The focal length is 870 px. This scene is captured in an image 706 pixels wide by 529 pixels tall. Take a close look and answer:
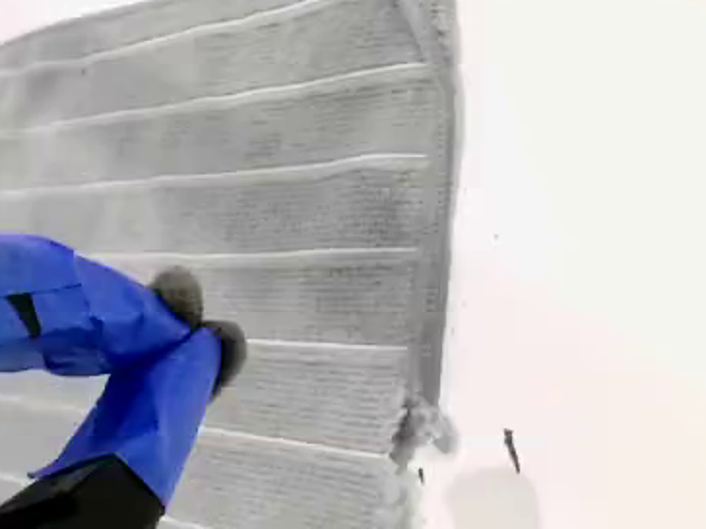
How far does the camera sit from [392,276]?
0.730 ft

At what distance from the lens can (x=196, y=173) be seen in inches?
10.73

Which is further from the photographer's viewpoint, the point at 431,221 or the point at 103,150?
the point at 103,150

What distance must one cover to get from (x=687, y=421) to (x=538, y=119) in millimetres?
77

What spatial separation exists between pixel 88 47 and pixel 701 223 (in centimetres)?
23.5

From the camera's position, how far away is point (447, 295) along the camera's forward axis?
0.214m

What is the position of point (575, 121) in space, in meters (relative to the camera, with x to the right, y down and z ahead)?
(0.051, -0.033, 0.208)

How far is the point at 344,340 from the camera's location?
0.226 meters

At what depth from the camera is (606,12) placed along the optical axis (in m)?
0.211

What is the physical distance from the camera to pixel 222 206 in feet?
0.859

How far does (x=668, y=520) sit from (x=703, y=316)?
0.040m

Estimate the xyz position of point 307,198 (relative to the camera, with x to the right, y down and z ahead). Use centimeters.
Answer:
(-1.3, -1.8, 24.4)

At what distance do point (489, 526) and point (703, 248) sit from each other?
73 millimetres

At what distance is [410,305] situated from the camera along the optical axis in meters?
0.218

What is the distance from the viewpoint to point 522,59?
0.220 meters

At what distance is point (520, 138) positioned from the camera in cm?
21.4

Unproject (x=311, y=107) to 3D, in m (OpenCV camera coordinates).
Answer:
(-0.012, -0.046, 0.254)

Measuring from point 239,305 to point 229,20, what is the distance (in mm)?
100

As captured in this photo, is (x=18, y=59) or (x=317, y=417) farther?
(x=18, y=59)

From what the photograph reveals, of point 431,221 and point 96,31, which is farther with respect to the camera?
point 96,31

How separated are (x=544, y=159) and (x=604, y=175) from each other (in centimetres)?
1.5
